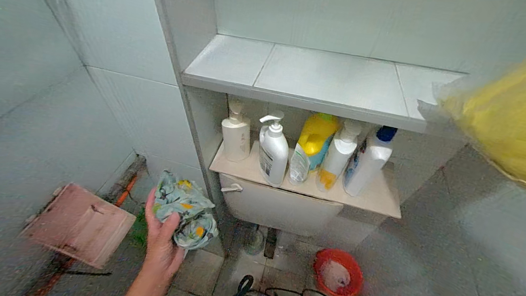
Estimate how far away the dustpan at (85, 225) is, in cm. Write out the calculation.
Edges: (45, 207), (118, 246)
Physical size: about 20.0 cm
Size in the image = sqrt((118 - 45)^2 + (246 - 207)^2) = 83 px
Focal length: about 230 px
Distance from the camera = focal length * physical size / size in the image = 230 * 20.0 / 83 = 55.4 cm
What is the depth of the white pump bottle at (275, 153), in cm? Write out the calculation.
Edges: (274, 110), (273, 186)
Physical size: about 21.0 cm
Size in the image = sqrt((274 - 273)^2 + (186 - 110)^2) = 76 px
Distance from the camera = focal length * physical size / size in the image = 230 * 21.0 / 76 = 63.6 cm
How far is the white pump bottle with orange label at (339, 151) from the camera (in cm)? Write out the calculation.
Edges: (357, 120), (319, 189)
Physical size: about 22.2 cm
Size in the image = sqrt((357 - 319)^2 + (189 - 120)^2) = 79 px
Distance from the camera = focal length * physical size / size in the image = 230 * 22.2 / 79 = 64.6 cm
